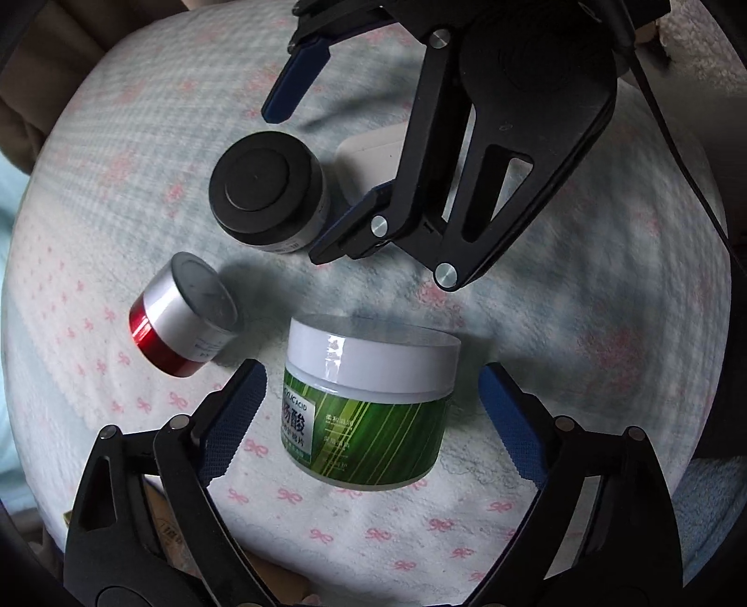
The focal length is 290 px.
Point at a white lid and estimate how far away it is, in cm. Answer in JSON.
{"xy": [354, 353], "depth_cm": 8.0}
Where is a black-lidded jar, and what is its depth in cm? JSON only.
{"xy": [268, 188], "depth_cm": 10.6}
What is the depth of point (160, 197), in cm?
15.1
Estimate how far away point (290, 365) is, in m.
0.093
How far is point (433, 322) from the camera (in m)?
0.136
